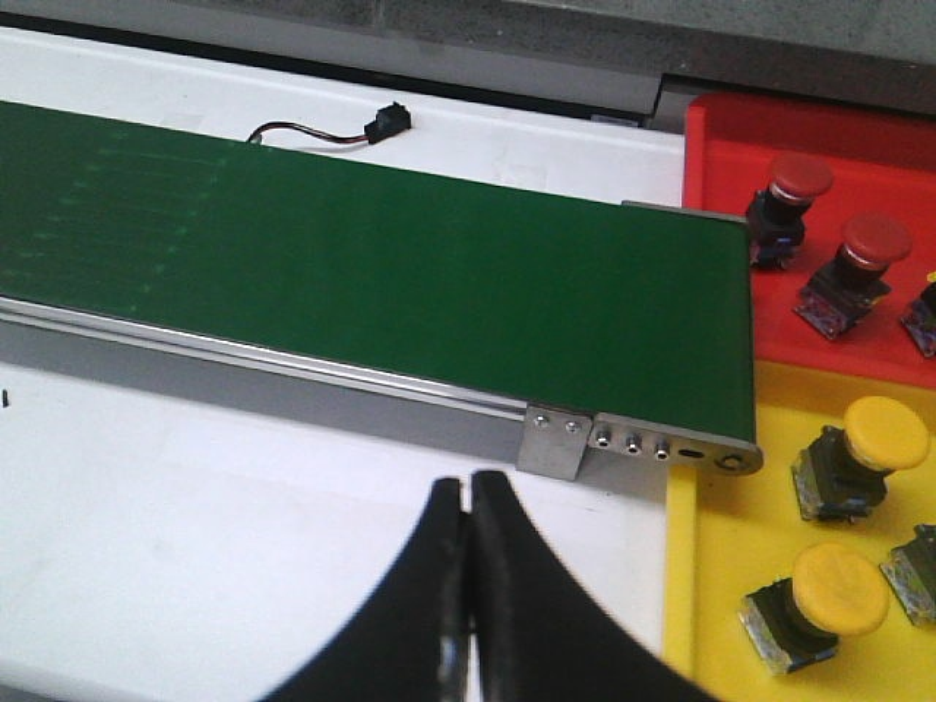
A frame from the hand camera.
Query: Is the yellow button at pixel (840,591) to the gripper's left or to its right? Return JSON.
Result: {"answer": "right"}
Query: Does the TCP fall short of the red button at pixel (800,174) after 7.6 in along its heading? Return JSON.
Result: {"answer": true}
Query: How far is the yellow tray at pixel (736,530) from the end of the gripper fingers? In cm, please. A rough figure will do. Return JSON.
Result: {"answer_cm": 32}
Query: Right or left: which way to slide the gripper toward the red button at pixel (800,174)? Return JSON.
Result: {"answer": "right"}
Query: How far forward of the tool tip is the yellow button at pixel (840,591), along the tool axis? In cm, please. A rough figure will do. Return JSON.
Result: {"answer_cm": 14}
